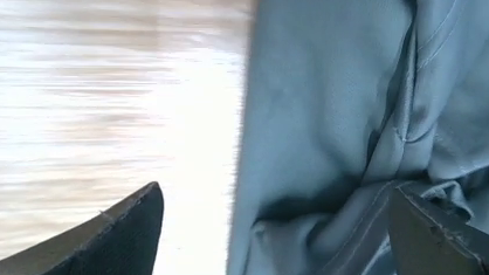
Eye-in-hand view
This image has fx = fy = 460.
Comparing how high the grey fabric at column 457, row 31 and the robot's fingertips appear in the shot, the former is higher.
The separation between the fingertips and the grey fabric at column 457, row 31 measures 11.6 centimeters.
